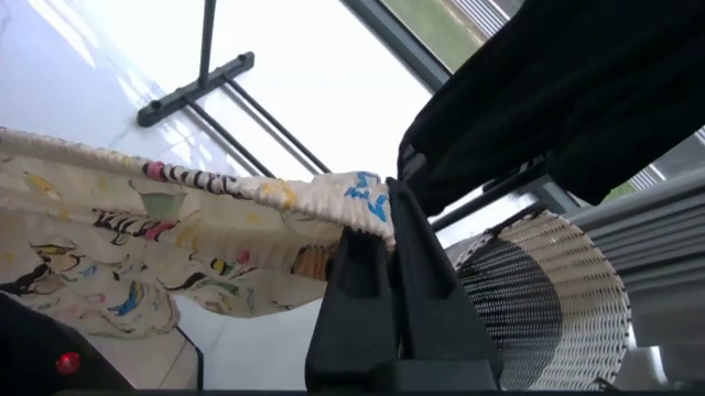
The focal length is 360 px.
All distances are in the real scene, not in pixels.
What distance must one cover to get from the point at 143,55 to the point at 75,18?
207 millimetres

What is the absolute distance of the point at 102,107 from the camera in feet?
3.12

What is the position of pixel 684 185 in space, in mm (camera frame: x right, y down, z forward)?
(997, -31, 1035)

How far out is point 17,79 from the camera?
894 millimetres

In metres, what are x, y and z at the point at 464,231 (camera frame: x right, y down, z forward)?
(0.422, 0.129, 1.298)

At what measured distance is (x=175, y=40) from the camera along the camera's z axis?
113.3 centimetres

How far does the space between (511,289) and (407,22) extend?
3.793 ft

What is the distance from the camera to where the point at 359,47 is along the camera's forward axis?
4.834 feet

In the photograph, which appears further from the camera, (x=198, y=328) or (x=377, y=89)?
(x=377, y=89)

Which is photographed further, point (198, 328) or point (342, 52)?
point (342, 52)

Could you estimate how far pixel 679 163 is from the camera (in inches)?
47.07

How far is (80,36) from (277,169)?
67.4 centimetres

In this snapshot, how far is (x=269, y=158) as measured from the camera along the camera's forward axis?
110.1cm

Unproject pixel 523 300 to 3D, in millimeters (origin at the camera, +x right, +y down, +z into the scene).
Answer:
(489, 294, 984)

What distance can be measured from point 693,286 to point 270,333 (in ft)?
4.51

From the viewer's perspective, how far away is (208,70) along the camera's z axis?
1045 mm

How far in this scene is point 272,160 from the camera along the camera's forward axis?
1105 mm

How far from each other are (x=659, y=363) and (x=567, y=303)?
0.98m

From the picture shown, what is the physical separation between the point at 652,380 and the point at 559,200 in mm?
791

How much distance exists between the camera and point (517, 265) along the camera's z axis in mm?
951

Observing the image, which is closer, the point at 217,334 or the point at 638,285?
the point at 217,334
